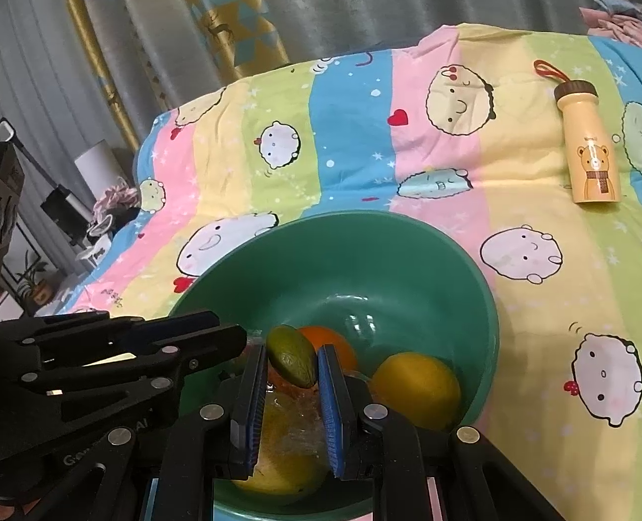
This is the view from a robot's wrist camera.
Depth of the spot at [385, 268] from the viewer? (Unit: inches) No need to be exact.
roughly 9 inches
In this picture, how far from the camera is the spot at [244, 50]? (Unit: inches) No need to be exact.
roughly 29 inches
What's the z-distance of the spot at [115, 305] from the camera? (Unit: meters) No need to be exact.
roughly 0.39 meters
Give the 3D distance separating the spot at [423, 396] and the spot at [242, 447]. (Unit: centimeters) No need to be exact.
roughly 10 centimeters
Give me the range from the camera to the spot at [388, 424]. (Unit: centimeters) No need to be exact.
roughly 7 centimeters
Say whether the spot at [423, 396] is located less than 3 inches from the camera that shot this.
no
